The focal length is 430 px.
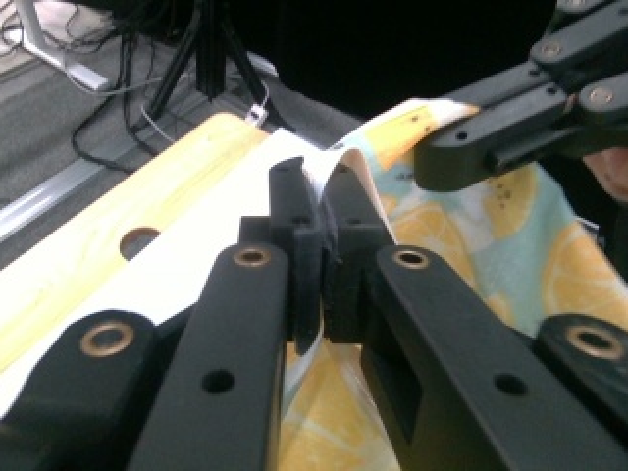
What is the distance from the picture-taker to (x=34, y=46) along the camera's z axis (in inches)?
59.21

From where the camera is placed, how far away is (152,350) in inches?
2.36

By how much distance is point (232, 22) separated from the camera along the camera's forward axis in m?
1.44

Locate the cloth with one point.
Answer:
(470, 256)

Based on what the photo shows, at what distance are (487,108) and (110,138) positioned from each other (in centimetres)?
145.0

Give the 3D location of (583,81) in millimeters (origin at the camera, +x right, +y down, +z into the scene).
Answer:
(95, -54, 158)

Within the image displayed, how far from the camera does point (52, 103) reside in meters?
1.41

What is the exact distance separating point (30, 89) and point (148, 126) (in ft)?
1.47

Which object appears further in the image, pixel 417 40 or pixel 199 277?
pixel 417 40

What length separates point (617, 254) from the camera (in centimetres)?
89.7

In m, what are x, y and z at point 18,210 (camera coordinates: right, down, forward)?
(-0.830, -0.069, 1.126)

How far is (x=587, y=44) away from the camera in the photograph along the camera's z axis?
0.15 meters

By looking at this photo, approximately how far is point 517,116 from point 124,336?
14.0cm

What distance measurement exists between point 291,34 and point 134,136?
25.40 inches

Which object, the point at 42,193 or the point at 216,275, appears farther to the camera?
the point at 42,193

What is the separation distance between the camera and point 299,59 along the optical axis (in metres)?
1.52

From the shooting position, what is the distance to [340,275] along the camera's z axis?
8.6cm

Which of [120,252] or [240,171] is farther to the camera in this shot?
[240,171]
